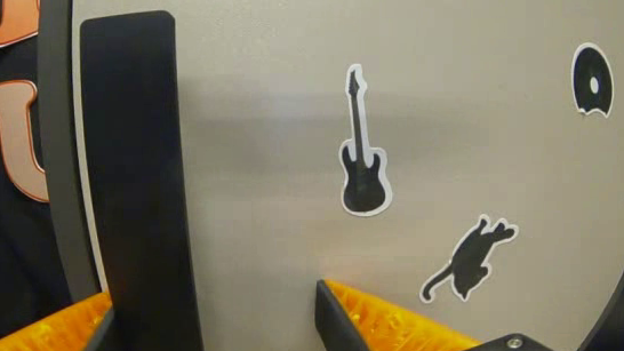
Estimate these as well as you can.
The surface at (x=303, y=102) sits 13.4 centimetres from the camera.
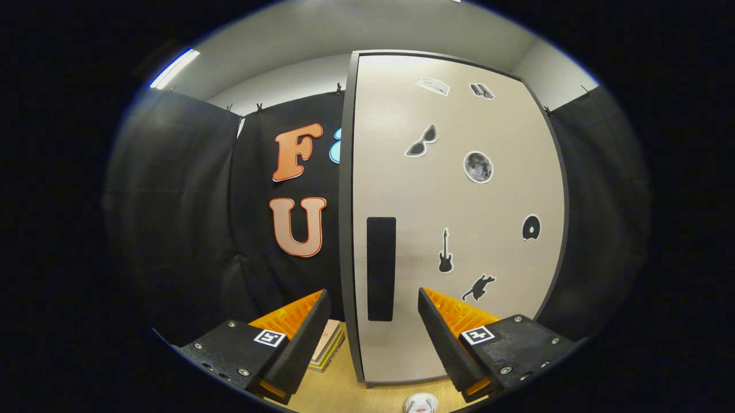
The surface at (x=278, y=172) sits 86.8 centimetres from the camera.
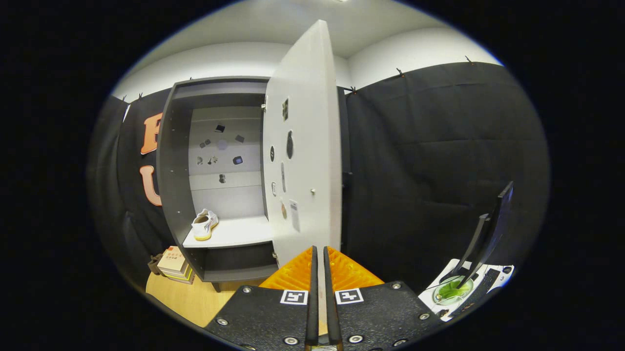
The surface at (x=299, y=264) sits 10.8 centimetres from the camera.
